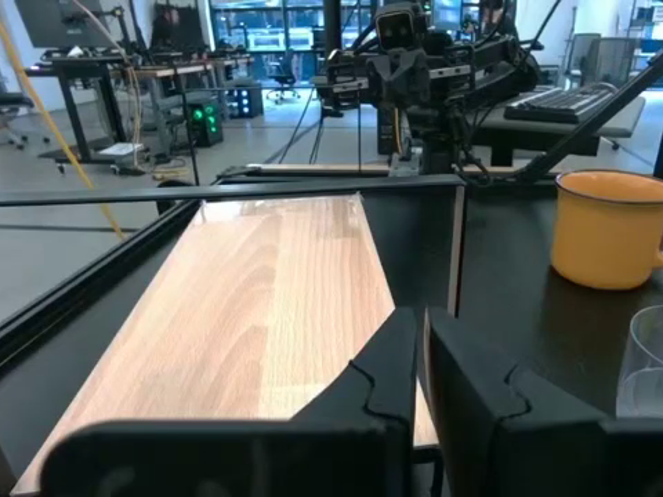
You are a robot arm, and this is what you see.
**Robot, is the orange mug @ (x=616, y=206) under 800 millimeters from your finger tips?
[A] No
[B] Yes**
[B] Yes

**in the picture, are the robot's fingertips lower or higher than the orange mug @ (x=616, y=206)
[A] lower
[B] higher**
[A] lower

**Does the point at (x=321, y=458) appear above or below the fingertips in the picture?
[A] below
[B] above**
[A] below

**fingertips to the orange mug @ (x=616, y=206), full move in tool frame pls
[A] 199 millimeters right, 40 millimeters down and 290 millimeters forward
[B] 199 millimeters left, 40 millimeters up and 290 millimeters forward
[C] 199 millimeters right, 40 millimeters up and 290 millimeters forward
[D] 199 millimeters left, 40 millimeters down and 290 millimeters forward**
[A] 199 millimeters right, 40 millimeters down and 290 millimeters forward

